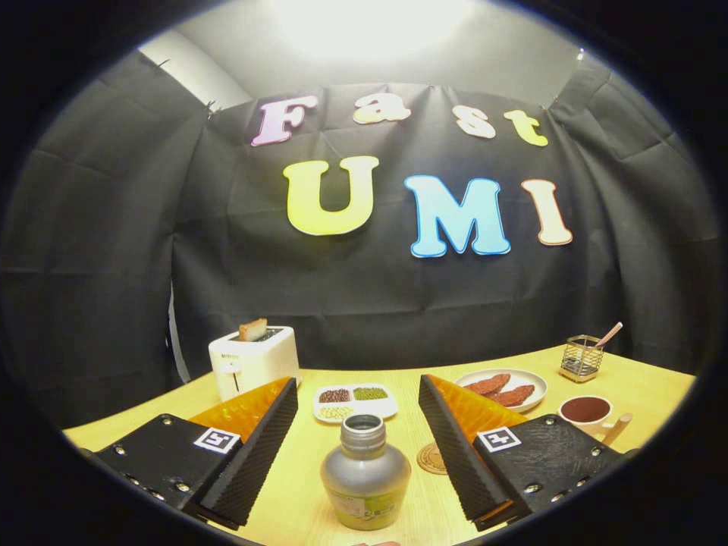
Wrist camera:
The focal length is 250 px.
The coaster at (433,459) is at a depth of 0.20 m.
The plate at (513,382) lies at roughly 0.39 m from the camera.
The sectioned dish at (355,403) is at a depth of 0.39 m.
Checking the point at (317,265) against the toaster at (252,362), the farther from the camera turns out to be the point at (317,265).
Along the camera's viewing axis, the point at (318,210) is 0.71 m out.
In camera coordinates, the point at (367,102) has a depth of 0.78 m.
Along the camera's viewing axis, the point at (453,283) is 0.68 m out.
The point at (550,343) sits 0.64 m from the camera.
